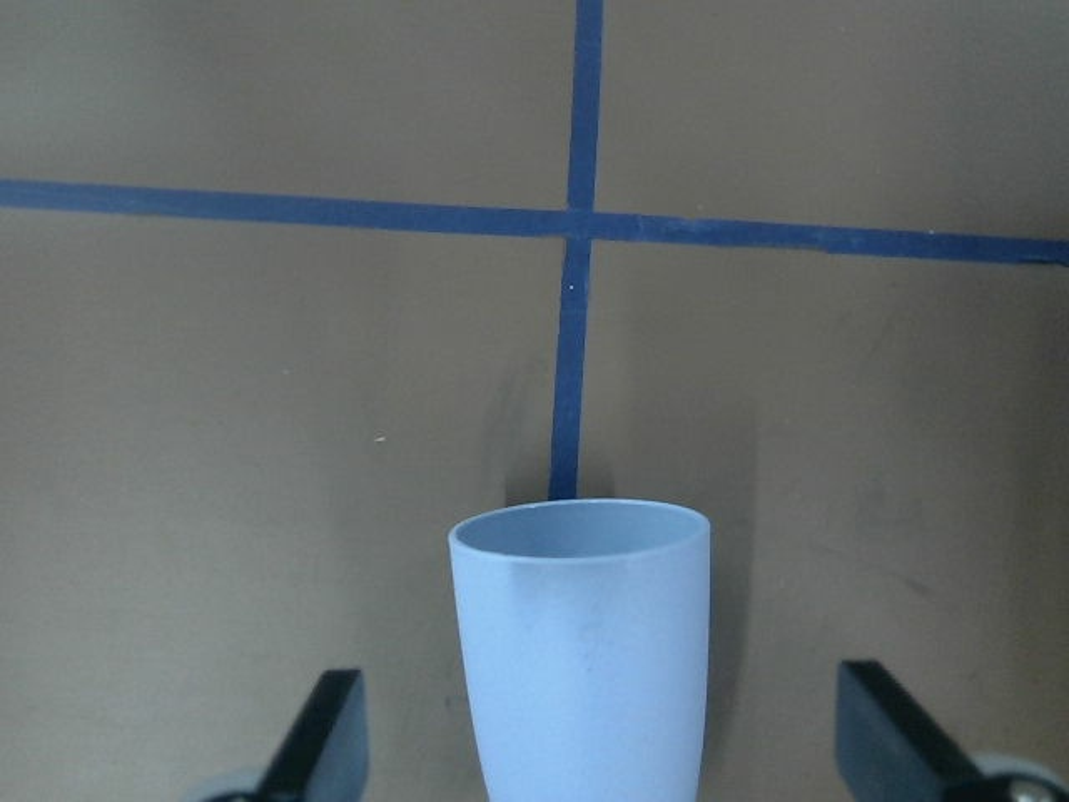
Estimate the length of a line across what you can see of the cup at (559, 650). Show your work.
Physical span ≈ 7.2 cm
Opposite edges: (461, 650), (709, 650)
Span in the image = 709 - 461 = 248 px
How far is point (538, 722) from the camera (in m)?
0.209
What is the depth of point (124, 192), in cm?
27.4
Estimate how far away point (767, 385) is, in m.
0.279
